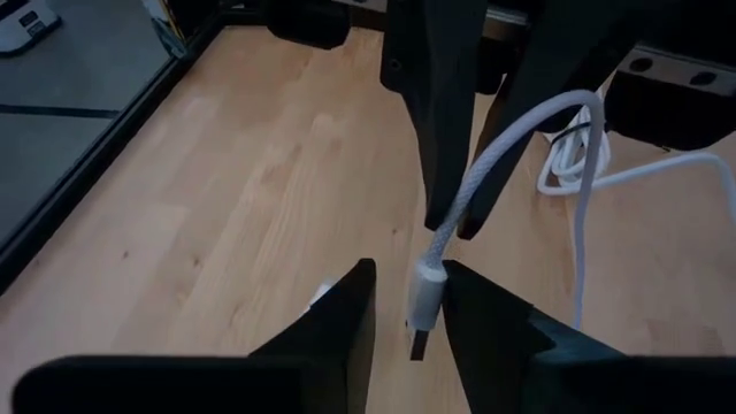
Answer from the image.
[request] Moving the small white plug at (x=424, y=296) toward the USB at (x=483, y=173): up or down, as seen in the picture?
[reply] up
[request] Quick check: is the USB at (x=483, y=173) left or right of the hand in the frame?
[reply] right
